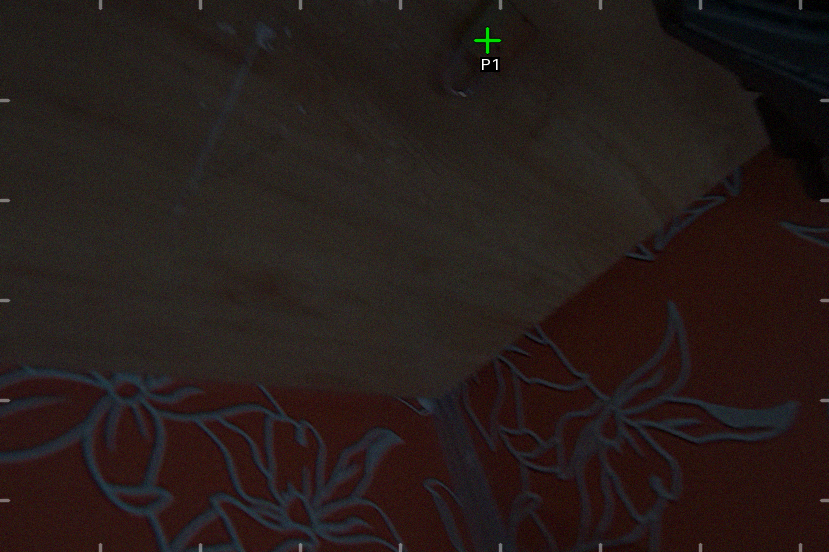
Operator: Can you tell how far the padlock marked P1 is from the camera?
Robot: It's about 332 mm away.
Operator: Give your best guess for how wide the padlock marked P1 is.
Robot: 45 mm wide.
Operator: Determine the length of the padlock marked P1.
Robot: It's about 76 mm long.
